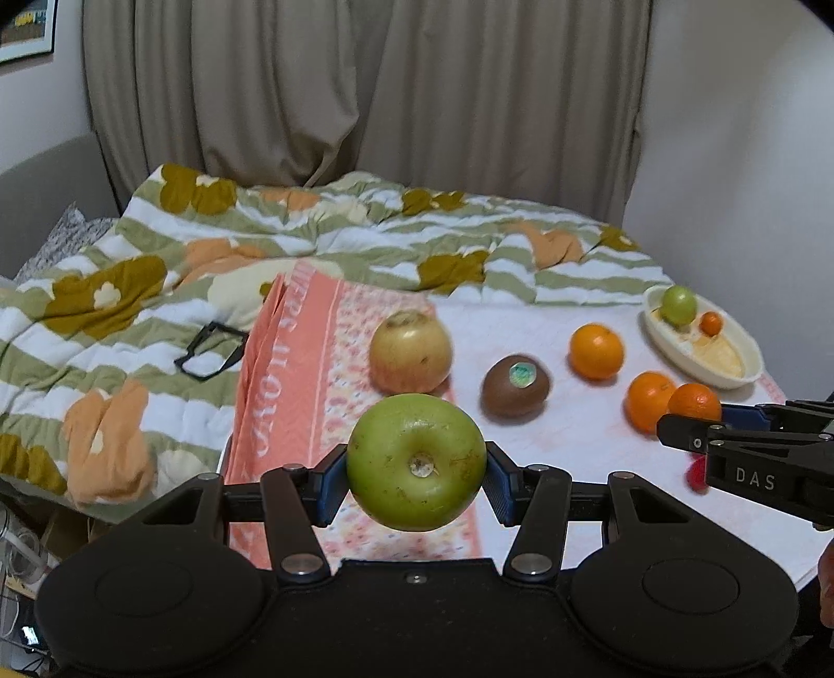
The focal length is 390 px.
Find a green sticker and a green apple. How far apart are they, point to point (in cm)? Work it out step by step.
Green sticker: pixel (522, 373), depth ≈ 31.2 cm
Green apple: pixel (415, 450), depth ≈ 12.6 cm
Difference across the image ≈ 8.9 cm
Depth difference = 31.2 − 12.6 = 18.6 cm
Total distance = √(difference across the image² + depth difference²) = √(8.9² + 18.6²) = 20.6 cm
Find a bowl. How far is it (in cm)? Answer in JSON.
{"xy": [664, 335], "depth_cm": 38.7}
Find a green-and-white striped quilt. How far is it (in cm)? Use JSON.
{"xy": [102, 415], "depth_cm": 50.2}
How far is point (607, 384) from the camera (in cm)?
36.9
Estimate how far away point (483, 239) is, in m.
0.998
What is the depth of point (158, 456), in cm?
48.3
